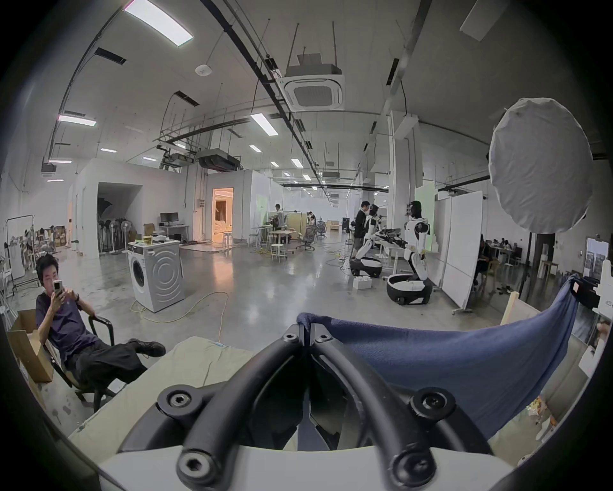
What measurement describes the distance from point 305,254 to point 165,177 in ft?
20.145

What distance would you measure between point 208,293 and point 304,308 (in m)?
1.549

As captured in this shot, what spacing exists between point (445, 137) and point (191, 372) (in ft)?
28.295

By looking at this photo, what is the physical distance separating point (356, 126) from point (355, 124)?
0.086 meters

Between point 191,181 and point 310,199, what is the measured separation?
194.55 inches

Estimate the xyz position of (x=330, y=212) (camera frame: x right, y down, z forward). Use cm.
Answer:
(94.5, -134.8, 709.1)

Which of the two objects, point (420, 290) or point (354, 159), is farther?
point (354, 159)

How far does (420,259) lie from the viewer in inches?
96.42

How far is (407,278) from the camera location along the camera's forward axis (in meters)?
2.628

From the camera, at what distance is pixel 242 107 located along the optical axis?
3903mm

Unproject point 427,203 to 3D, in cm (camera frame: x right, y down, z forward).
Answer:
(258.5, -92.3, 329.8)

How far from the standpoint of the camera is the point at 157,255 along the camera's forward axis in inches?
67.37

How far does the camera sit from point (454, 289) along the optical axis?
2.346m

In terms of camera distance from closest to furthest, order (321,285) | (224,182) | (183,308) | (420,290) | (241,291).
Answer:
(183,308) → (420,290) → (241,291) → (321,285) → (224,182)

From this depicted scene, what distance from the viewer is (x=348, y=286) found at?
10.775 feet

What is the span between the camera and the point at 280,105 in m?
3.145

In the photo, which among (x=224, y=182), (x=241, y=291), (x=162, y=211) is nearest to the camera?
(x=241, y=291)

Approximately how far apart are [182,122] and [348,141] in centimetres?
638.6

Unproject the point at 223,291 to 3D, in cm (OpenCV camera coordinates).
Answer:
(-137.3, 74.2, 272.6)

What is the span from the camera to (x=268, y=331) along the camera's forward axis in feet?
5.944

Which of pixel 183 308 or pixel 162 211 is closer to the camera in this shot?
pixel 183 308

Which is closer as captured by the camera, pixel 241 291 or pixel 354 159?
pixel 241 291

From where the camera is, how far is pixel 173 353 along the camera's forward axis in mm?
698
